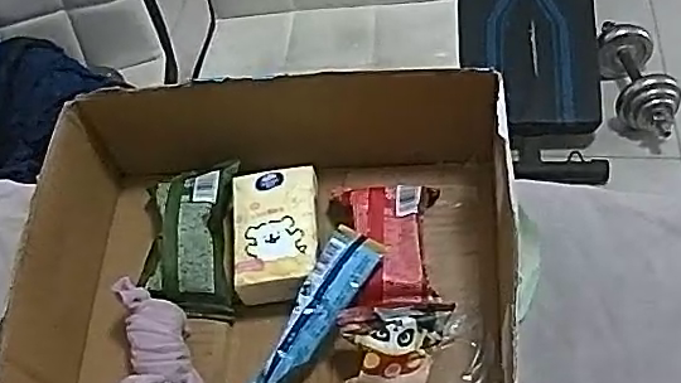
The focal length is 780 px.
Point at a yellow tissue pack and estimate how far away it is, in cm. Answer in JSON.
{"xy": [278, 250], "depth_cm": 60.3}
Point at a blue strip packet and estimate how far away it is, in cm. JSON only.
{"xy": [315, 321], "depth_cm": 57.6}
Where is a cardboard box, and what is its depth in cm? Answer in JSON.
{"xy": [57, 243], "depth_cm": 58.2}
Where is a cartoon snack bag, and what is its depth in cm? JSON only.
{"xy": [387, 363], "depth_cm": 54.6}
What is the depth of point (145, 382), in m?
0.547
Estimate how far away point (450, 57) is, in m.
1.186
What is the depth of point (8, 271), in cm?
64.9
